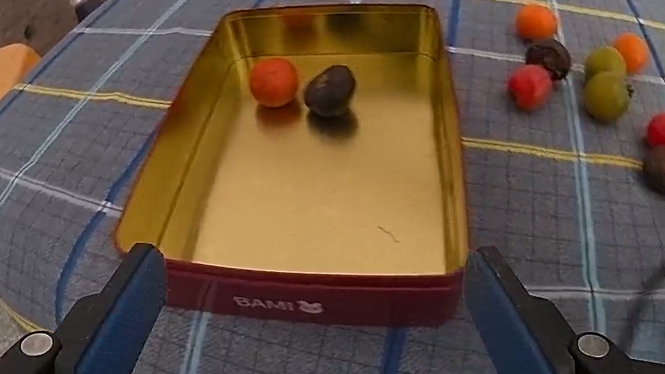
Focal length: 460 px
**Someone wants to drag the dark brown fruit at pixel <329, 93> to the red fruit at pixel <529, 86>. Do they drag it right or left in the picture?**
right

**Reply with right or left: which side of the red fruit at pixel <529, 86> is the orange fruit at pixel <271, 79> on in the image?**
left

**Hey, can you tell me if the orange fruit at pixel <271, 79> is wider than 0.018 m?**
Yes.

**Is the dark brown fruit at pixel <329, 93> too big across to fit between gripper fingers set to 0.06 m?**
No.

